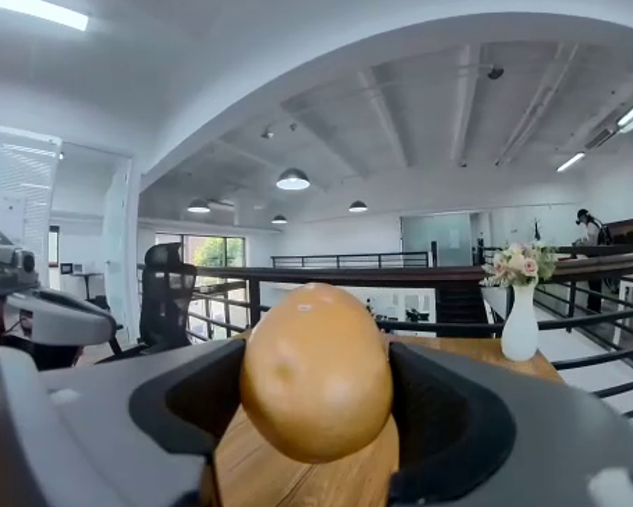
Distance to the surface at (373, 80) exceeds distance to the surface at (170, 123) by how much? (in metres)
=> I'd say 0.57m.
How far does the black office chair @ (163, 293) lie from the point of view of this shot? (in metres)
=> That's 1.22m.
Say which is more distant from the camera: the surface at (234, 107) or the surface at (234, 422).
=> My answer is the surface at (234, 107).
I want to know how far the surface at (166, 266) is from the camera. (in metres)
=> That's 1.24m.
How far back from the lens is the surface at (260, 82)? (in metres)
=> 1.18m from the camera.
Where along the depth axis is the surface at (255, 105), counting from the camera? (in metres)
=> 1.35m, roughly.
Can you estimate how far the surface at (234, 422) is from the black office chair @ (163, 293)? (in metres)
=> Just about 1.24m.
